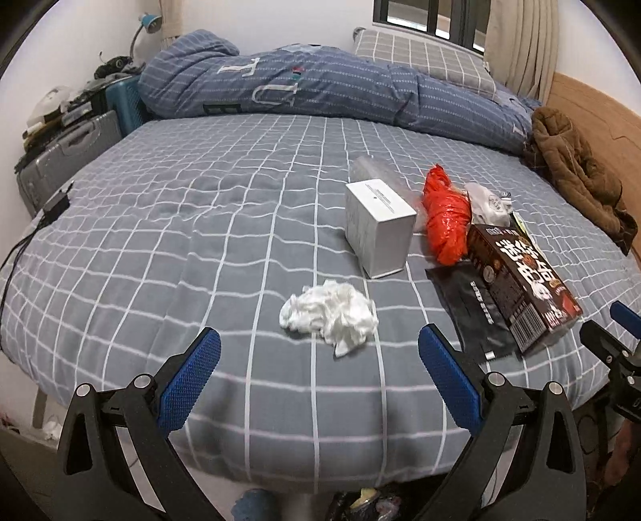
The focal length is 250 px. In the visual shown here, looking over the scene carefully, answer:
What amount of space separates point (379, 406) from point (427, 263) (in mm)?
161

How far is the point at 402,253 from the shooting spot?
224 millimetres

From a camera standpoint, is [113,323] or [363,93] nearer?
[113,323]

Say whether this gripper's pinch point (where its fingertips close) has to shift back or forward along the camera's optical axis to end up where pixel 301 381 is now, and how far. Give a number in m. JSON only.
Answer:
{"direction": "forward", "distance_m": 0.024}

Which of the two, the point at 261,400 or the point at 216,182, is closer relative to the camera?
the point at 261,400

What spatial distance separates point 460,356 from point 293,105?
826 millimetres

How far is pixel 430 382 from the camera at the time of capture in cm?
15.4

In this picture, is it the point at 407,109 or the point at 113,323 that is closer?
the point at 113,323

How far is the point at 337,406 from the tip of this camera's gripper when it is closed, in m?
0.07

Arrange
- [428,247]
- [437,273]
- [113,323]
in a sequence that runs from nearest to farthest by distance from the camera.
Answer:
[113,323] → [437,273] → [428,247]

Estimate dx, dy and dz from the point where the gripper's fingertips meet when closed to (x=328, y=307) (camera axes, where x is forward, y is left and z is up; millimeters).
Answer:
(42, -7, 4)

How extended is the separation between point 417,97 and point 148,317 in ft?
2.86

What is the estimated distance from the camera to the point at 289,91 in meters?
0.64

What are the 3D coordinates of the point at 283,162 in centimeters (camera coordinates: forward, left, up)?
(40.5, 6.0, 17.7)

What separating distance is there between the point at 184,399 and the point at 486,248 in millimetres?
271

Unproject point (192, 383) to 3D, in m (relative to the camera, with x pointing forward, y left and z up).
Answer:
(0.079, 0.049, -0.047)

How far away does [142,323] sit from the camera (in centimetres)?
17.1

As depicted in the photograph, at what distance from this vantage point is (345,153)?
1.517 feet

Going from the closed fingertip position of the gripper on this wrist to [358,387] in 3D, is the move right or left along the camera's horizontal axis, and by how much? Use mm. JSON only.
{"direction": "right", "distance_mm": 28}

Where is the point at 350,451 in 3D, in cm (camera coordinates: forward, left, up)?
(13.0, -2.2, -12.8)

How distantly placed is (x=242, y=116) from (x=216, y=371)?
80.9cm

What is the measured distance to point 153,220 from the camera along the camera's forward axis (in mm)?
268

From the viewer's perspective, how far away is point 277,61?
60.0 centimetres

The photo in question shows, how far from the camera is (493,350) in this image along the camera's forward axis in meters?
0.16

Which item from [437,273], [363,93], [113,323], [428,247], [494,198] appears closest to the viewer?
[113,323]

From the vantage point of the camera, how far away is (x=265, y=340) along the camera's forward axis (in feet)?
0.56

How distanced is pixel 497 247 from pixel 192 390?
26.9cm
